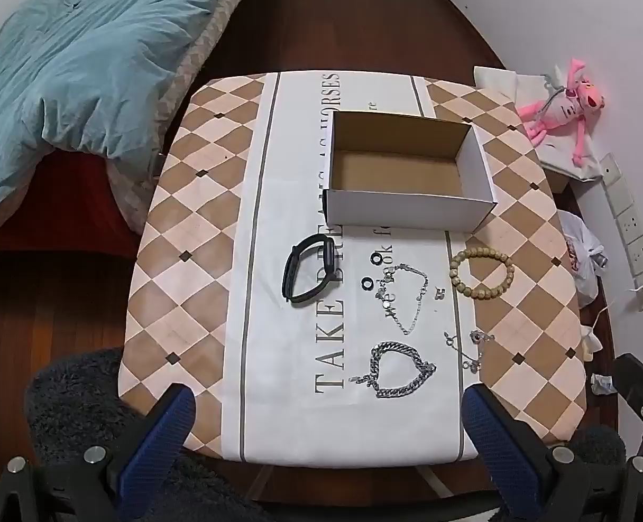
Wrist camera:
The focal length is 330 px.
distance camera the open cardboard box at (409, 207)
[centimetres] Number only. 32.6
Which is farther out, the spot at pixel (190, 415) or the black watch at (311, 271)? black watch at (311, 271)
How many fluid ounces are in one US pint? There are 16 US fluid ounces in one US pint.
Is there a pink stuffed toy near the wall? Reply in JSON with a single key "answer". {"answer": "yes"}
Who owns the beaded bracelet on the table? The photo can't show who owns the bracelet.
Tell me the distance between the cloth-covered table at (197, 229) and the open cardboard box at (409, 207). [centimetres] Number only. 24.7
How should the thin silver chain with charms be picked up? Pinch it gently at one end and lift slowly so that it doesn't tangle or snap.
From the camera's point of view, which is nearer: the spot at pixel (423, 490) or the cloth-covered table at (197, 229)? cloth-covered table at (197, 229)
